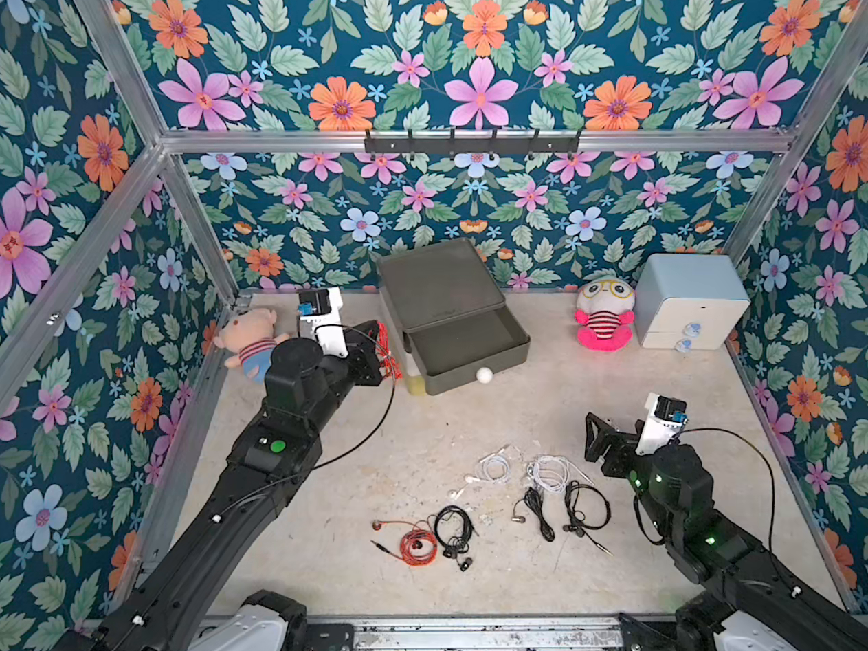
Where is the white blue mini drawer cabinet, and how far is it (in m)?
(682, 302), 1.006 m
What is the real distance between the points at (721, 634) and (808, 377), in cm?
55.1
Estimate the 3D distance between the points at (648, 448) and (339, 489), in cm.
53.5
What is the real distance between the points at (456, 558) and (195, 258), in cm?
84.7
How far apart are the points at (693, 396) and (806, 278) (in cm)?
30.4
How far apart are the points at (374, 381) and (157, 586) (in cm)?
32.4
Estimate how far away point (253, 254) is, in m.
1.185
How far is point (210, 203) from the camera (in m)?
1.083
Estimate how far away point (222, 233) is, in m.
1.137
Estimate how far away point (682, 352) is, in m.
1.099
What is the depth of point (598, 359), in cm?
110.4
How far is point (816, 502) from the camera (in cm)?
93.3
